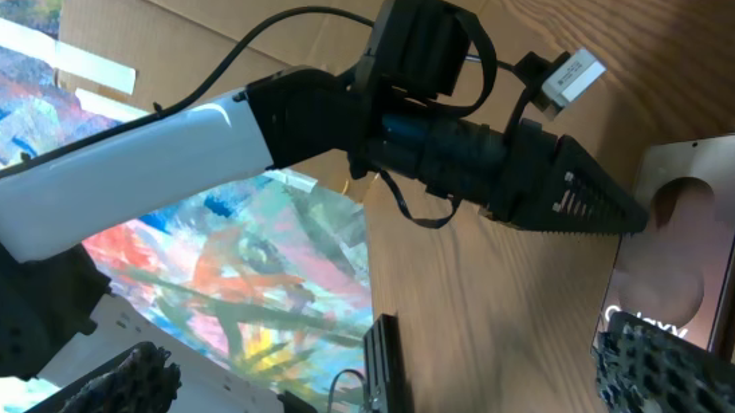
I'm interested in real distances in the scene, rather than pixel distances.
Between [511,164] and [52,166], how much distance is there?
0.941 ft

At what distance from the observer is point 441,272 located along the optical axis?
0.544 metres

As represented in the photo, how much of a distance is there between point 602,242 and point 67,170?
1.240 ft

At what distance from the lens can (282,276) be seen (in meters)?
1.103

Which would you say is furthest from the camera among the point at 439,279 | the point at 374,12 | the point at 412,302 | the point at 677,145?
the point at 374,12

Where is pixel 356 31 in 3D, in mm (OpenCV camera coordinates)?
(-19, -292, 722)

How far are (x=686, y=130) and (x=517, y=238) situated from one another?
172 millimetres

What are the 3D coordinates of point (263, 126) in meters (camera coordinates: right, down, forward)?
(-0.070, -0.054, 0.294)

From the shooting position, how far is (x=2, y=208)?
0.848 feet

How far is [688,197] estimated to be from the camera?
28.1 centimetres

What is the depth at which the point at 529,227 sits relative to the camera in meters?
0.293

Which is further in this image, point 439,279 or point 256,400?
point 439,279

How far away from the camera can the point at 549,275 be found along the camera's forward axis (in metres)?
0.378

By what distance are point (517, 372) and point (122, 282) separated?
104.0cm

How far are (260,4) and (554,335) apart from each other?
0.632 meters

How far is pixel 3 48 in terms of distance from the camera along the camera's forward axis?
72.5cm

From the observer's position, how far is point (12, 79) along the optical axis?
0.760m

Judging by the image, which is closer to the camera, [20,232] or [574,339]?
[20,232]

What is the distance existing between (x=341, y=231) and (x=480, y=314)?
596 mm

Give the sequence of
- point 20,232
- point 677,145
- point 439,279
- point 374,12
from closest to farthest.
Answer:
point 20,232, point 677,145, point 439,279, point 374,12

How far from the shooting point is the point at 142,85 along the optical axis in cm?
76.9

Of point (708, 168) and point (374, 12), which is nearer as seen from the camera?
point (708, 168)

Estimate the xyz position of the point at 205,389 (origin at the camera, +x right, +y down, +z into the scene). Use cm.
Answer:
(-13.8, 15.6, 37.1)
